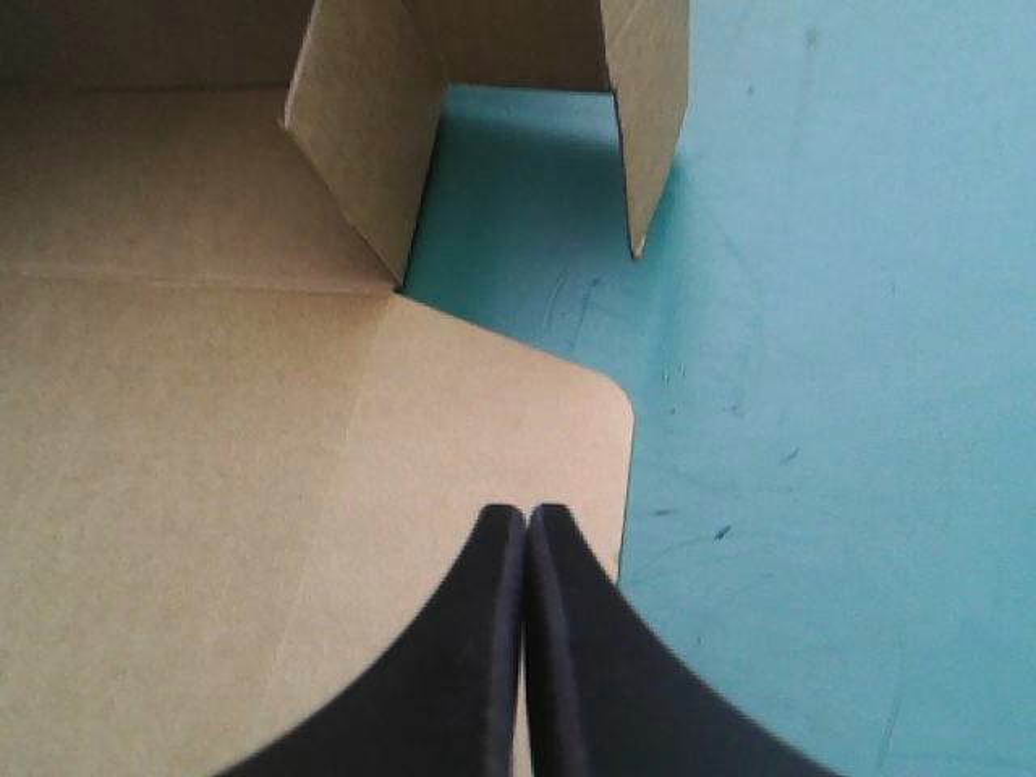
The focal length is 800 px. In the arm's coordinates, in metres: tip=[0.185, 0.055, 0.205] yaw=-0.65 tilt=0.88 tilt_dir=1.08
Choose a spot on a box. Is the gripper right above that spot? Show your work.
Box: pixel (256, 445)
Spot straight below the gripper: (594, 674)
Error right in the picture ≈ -0.117 m
Error up in the picture ≈ 0.076 m
Picture right, in the arm's axes = (cos(yaw), sin(yaw)) = (cos(-0.65), sin(-0.65)) = (0.796, -0.605)
Picture up, in the arm's axes = (-sin(yaw), cos(yaw)) = (0.605, 0.796)
Move = error right × picture right + error up × picture up = -0.117 × (0.796, -0.605) + 0.076 × (0.605, 0.796) = (-0.047, 0.131) m
New position = tip + move = (0.185, 0.055) + (-0.047, 0.131) = (0.138, 0.186) m
Distance to move = √((-0.047)² + 0.131²) = 0.139 m
Lined up (within 0.02 m)? 0.139 ≥ 0.02, so no
